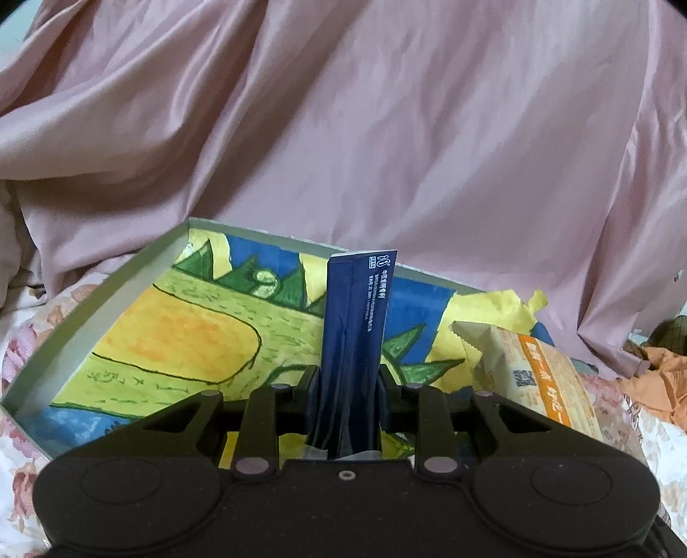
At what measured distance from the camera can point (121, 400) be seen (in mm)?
151

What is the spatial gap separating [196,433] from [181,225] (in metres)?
0.25

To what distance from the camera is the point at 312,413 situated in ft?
0.33

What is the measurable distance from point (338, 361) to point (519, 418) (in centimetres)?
6.5

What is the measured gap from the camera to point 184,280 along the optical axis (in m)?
0.25

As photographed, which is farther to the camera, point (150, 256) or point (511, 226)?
point (511, 226)

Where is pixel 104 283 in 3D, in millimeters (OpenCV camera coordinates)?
(-172, -9, 180)

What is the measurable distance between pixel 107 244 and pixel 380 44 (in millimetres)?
377

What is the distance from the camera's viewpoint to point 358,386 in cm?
11.3

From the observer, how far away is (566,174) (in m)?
0.32

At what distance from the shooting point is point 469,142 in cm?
30.4

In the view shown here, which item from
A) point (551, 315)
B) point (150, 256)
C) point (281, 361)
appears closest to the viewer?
point (281, 361)

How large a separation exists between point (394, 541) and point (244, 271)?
0.27 metres

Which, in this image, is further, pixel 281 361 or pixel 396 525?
pixel 281 361

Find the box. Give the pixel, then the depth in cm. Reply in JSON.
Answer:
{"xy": [107, 296], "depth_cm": 18.5}

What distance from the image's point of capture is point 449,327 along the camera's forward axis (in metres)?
0.28

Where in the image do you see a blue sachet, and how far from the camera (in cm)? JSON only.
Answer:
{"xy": [359, 344], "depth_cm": 11.3}

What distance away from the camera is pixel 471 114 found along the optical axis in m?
0.29

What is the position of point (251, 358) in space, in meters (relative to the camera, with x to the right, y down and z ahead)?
(-0.064, 0.041, 0.205)
